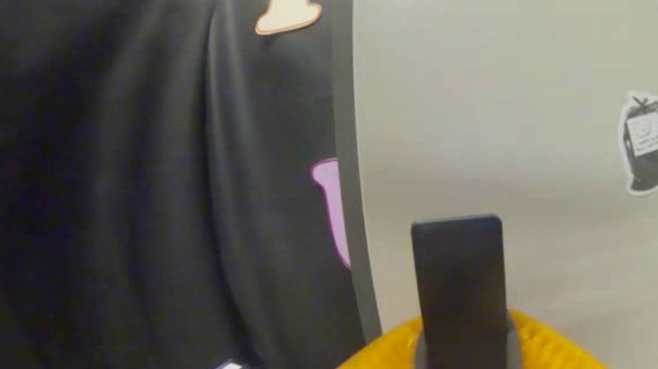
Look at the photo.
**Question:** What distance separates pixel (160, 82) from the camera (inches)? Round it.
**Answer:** 29 in

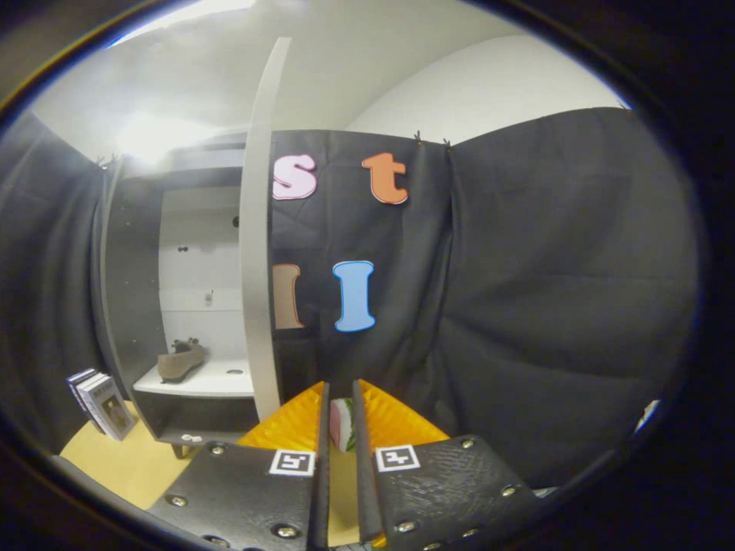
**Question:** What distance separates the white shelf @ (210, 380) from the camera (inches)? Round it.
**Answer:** 18 in

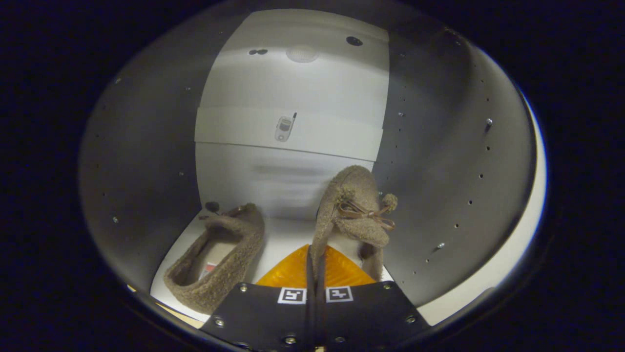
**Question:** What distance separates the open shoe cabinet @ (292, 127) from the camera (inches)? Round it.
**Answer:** 11 in

